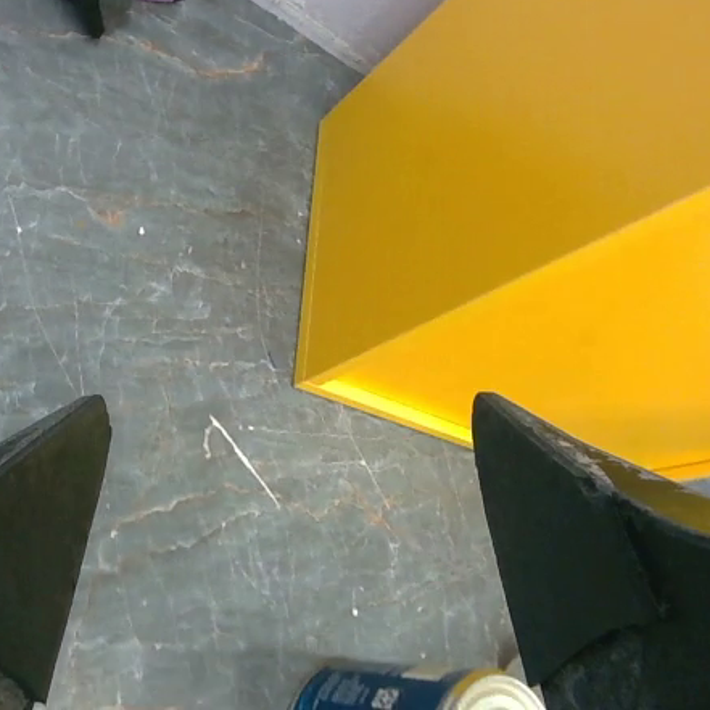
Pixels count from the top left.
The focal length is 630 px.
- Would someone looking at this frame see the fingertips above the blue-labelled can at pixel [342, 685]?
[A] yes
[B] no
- [A]
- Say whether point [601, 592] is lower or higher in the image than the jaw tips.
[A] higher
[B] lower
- [B]
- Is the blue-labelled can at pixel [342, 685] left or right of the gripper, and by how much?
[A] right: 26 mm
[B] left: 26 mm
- [A]
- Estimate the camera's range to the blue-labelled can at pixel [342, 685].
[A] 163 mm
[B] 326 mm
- [B]
